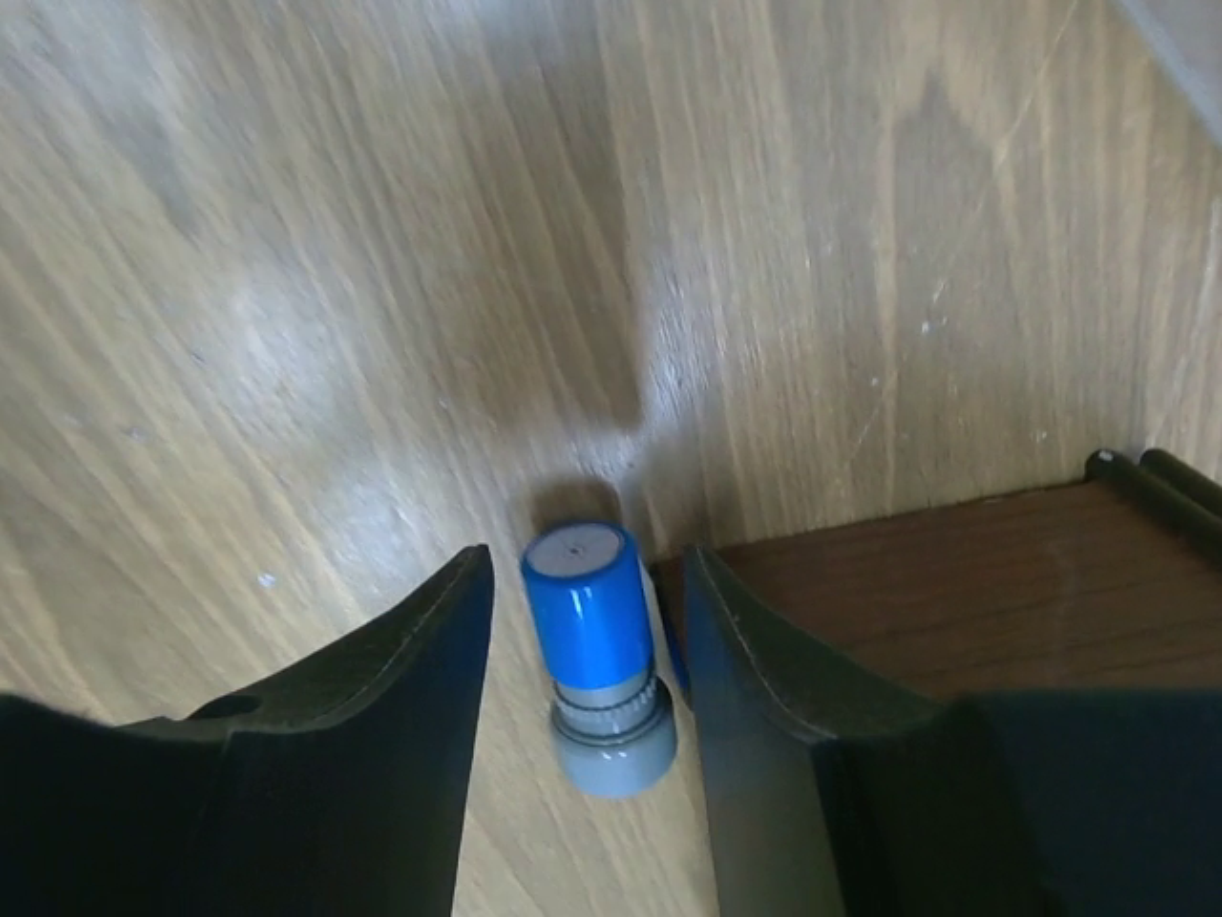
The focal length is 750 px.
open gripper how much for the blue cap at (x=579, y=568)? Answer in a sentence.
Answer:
A gripper closing on the blue cap at (x=579, y=568) needs an opening of about 2.5 centimeters.
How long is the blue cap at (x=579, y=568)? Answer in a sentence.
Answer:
The actual length of the blue cap at (x=579, y=568) is close to 3.9 centimeters.
